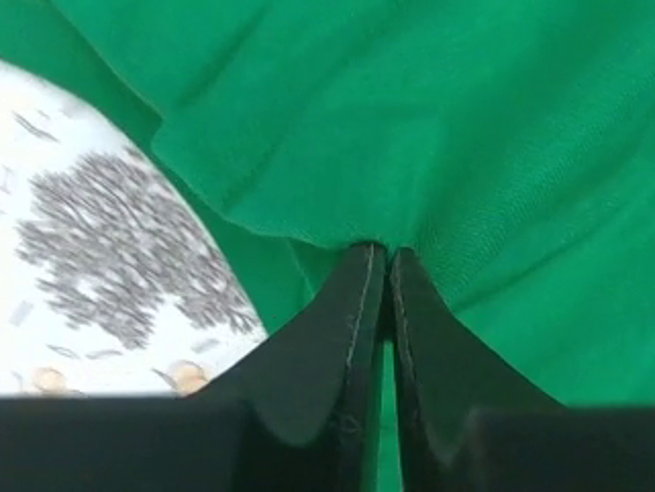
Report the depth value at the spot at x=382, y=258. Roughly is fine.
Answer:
14 centimetres
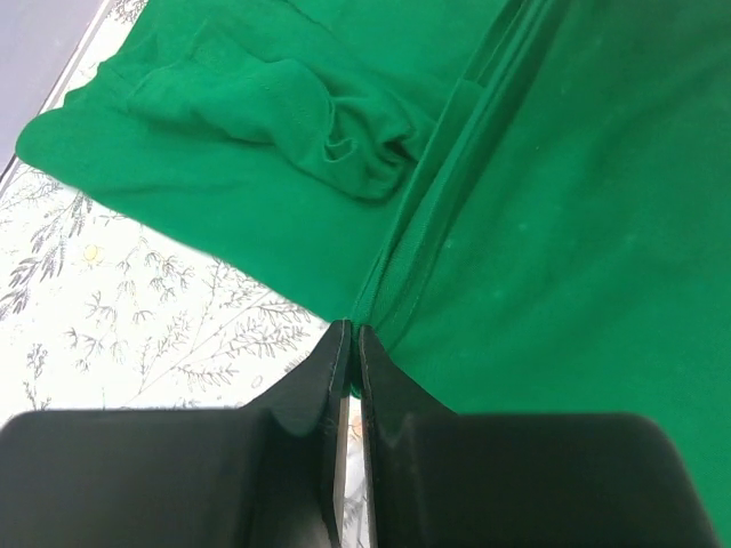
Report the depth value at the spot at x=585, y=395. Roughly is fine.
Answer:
18 centimetres
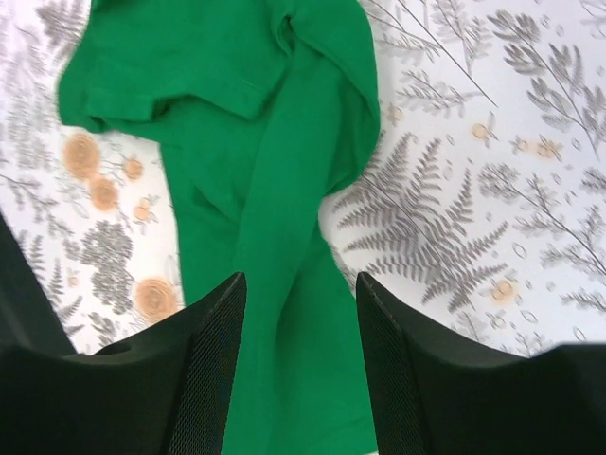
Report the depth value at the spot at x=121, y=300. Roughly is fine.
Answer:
34 centimetres
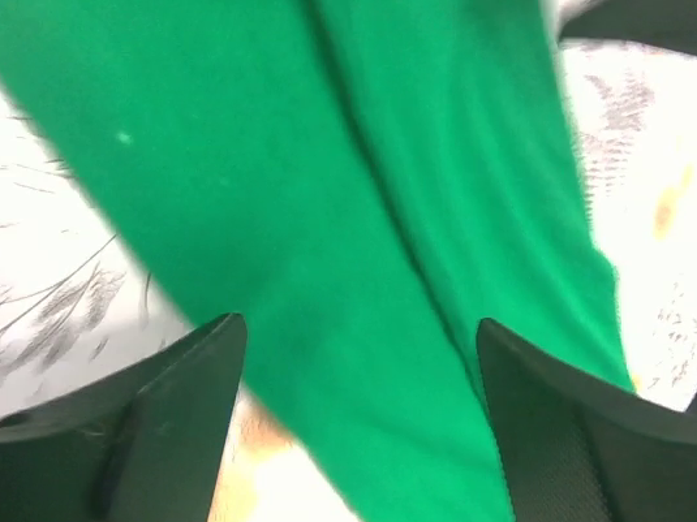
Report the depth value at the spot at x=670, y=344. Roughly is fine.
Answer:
43 centimetres
